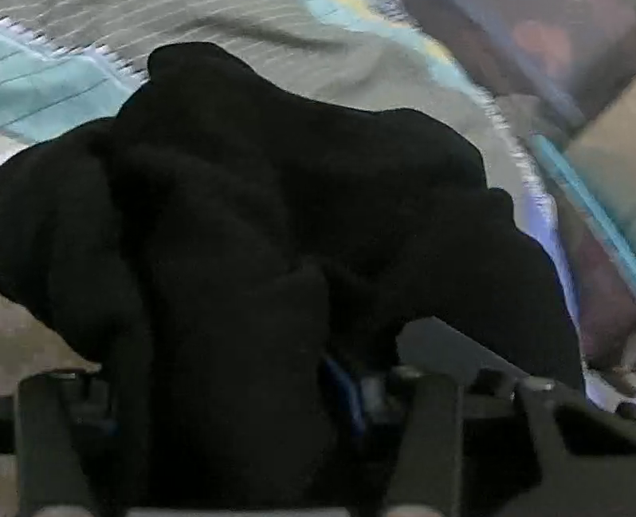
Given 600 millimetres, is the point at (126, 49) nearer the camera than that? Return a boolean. true
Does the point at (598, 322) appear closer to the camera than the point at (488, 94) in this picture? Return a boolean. true
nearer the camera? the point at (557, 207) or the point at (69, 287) the point at (69, 287)
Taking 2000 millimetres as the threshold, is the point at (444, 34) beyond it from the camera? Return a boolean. false
